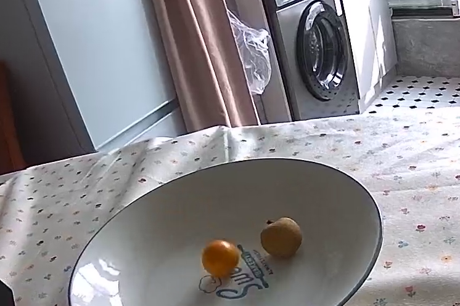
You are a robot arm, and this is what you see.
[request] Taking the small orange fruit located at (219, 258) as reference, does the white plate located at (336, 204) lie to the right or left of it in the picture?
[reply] right
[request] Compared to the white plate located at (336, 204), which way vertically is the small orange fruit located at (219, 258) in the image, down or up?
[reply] down
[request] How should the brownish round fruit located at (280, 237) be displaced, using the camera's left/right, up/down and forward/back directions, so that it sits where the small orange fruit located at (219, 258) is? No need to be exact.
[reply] 0.04 meters left, then 0.01 meters down, then 0.00 meters back
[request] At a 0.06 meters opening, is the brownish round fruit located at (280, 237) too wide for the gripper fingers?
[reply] no
